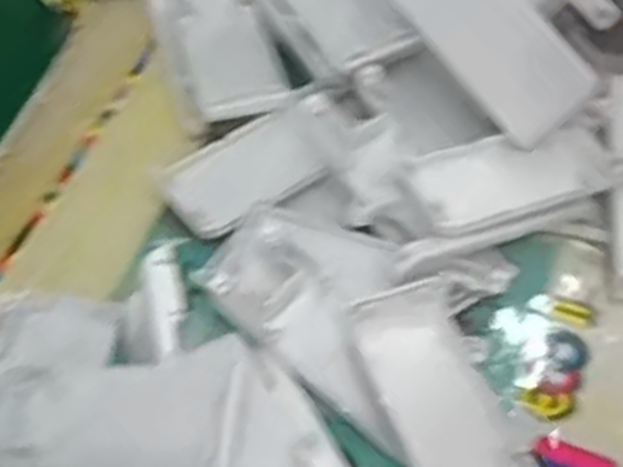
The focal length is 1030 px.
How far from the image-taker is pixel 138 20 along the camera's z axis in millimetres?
509

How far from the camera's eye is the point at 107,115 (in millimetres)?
476

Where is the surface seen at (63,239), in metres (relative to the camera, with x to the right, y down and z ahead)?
(-0.106, 0.003, 0.435)

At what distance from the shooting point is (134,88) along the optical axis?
0.487 metres

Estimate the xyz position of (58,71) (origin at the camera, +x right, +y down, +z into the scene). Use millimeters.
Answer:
(-119, -75, 485)

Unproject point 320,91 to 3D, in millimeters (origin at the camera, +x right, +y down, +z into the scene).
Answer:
(3, -60, 452)

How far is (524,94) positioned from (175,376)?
7.37 inches

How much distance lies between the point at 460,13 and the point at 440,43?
0.55 inches

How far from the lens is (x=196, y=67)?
1.581 ft

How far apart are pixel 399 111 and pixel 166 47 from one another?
0.127 meters

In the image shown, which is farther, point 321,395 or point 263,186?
point 263,186

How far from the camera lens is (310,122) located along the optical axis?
436mm

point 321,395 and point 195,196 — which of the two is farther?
point 195,196

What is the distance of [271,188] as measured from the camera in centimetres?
43.1

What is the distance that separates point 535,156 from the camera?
0.439 meters

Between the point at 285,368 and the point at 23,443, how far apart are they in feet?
0.324

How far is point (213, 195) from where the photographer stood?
0.423 meters

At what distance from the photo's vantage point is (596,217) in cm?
44.9

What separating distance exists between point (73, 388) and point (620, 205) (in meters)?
0.232

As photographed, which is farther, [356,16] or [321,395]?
[356,16]

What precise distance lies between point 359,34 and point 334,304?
127 millimetres
